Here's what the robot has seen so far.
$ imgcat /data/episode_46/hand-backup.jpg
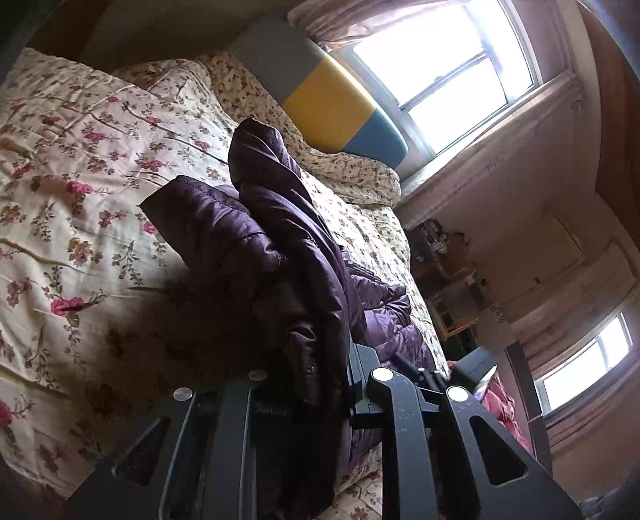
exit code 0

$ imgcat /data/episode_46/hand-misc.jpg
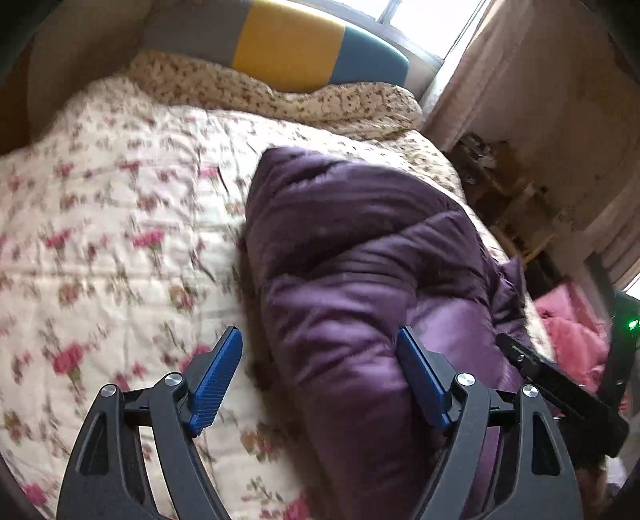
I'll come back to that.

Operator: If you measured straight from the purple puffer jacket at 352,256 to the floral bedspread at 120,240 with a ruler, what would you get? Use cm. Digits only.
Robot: 18.7
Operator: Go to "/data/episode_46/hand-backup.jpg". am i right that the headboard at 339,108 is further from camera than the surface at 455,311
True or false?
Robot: false
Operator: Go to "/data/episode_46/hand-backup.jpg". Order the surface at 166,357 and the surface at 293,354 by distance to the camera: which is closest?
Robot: surface at 293,354
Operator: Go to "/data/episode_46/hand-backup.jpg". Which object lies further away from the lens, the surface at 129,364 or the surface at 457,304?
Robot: surface at 457,304
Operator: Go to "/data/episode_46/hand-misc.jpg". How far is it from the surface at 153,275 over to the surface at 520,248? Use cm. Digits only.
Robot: 210.4
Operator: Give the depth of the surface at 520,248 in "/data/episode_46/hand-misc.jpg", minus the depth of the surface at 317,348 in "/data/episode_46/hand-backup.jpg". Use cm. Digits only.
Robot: 133.9
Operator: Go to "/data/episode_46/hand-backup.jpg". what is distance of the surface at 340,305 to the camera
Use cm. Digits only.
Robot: 9.7
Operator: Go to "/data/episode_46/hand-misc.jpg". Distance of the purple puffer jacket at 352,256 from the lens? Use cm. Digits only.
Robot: 13.9
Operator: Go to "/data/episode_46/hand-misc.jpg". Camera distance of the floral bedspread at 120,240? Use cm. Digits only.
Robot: 15.4
